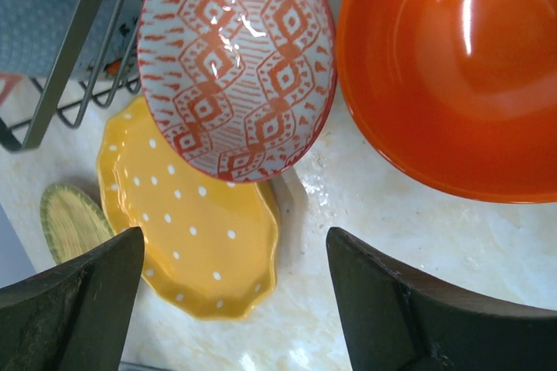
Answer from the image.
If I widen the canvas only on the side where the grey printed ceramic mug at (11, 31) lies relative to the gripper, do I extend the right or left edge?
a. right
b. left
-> b
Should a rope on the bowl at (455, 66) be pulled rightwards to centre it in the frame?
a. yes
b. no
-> b
